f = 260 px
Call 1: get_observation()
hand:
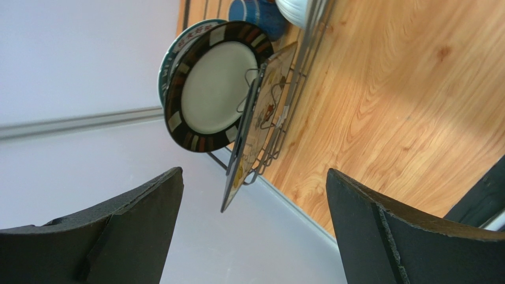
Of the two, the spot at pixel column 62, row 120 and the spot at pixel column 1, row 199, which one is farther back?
the spot at pixel column 62, row 120
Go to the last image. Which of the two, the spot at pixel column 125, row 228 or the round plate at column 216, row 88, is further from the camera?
the round plate at column 216, row 88
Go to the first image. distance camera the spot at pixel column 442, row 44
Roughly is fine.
31 cm
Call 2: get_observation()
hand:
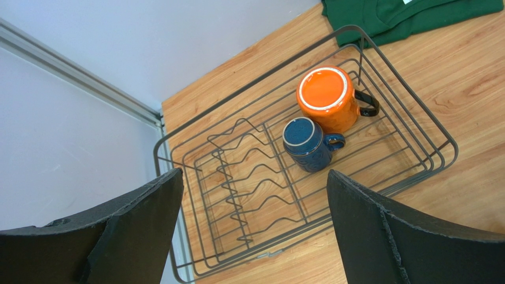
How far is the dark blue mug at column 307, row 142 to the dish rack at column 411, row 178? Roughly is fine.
17 cm
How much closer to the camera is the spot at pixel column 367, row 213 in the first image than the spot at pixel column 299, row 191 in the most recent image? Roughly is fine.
36 cm
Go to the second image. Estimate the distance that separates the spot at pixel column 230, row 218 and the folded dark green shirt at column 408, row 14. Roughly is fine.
50 cm
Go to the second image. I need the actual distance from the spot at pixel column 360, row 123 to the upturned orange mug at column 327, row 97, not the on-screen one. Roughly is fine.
11 cm
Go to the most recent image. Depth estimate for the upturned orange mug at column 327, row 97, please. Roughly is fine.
37 cm
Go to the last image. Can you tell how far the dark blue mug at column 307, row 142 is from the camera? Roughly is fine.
36 cm
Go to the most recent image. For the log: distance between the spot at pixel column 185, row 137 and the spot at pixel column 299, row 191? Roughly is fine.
30 cm
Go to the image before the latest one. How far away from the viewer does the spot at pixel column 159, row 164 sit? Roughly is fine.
61 cm
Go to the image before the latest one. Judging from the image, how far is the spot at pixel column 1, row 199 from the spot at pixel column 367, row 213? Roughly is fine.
60 cm
